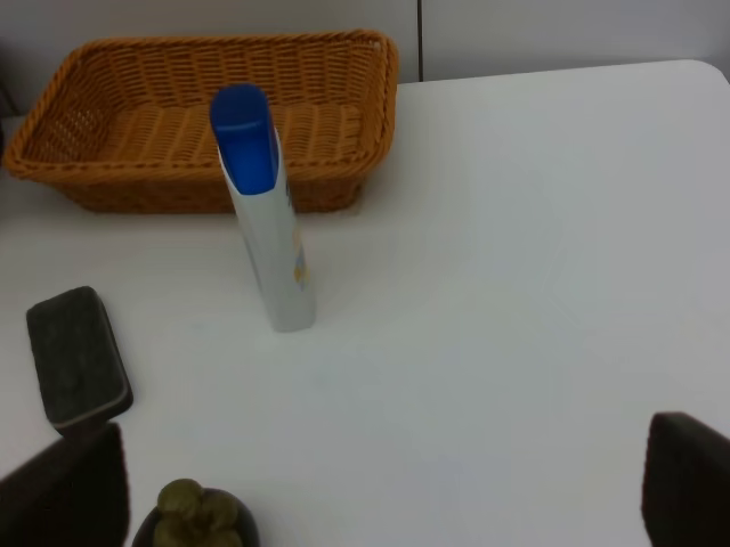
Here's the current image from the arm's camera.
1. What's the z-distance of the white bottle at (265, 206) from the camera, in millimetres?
379
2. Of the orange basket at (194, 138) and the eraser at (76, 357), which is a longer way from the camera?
orange basket
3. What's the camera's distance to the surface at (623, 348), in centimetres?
44
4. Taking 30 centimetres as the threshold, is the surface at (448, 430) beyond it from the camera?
Yes
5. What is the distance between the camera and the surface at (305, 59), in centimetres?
62
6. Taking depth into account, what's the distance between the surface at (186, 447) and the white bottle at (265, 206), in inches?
6
